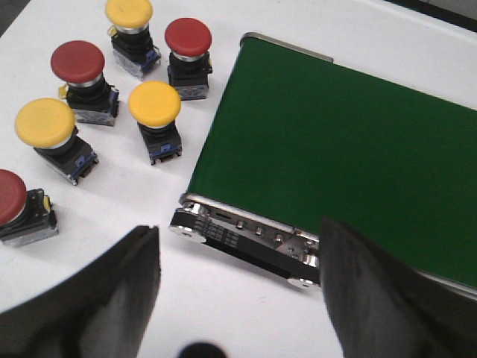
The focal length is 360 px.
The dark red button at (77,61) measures 3.8 cm across.
